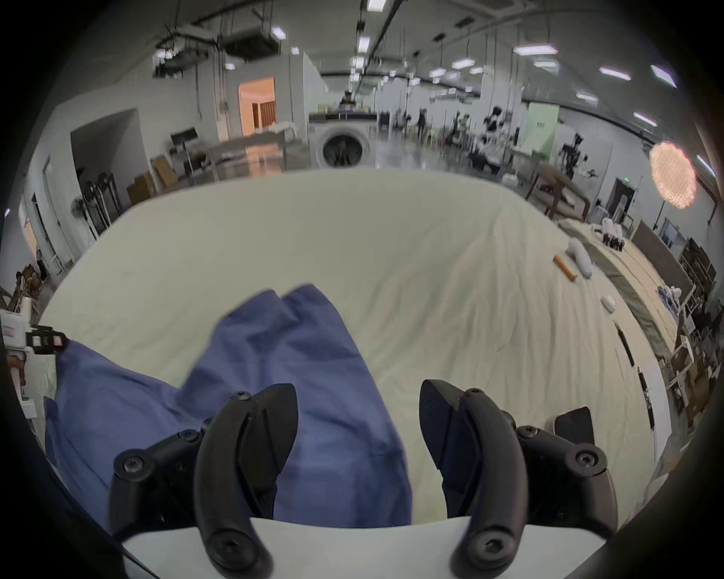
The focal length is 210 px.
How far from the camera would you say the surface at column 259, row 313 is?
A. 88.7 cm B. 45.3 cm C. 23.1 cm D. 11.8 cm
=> C
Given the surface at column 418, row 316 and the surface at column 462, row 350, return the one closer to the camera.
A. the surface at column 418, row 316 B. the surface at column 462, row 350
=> B
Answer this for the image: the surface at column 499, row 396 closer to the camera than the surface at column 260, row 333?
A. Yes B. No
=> A
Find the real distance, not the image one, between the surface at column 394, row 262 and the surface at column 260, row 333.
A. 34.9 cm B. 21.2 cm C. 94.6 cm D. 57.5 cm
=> B
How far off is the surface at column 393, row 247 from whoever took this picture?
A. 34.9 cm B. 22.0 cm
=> A
